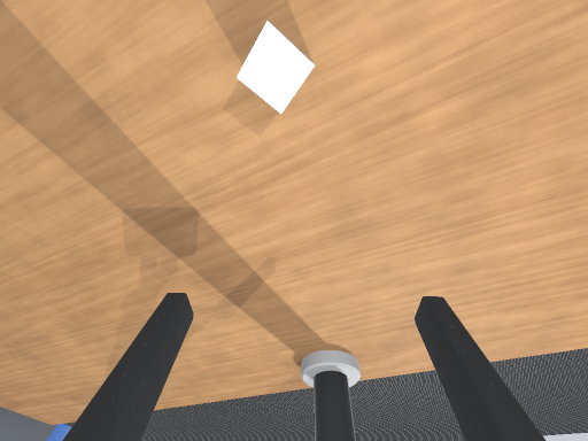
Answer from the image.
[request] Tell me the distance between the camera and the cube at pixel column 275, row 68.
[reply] Roughly 0.134m.
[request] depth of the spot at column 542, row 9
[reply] Approximately 0.139m.
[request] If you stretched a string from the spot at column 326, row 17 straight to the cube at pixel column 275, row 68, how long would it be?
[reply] I get 0.049m.
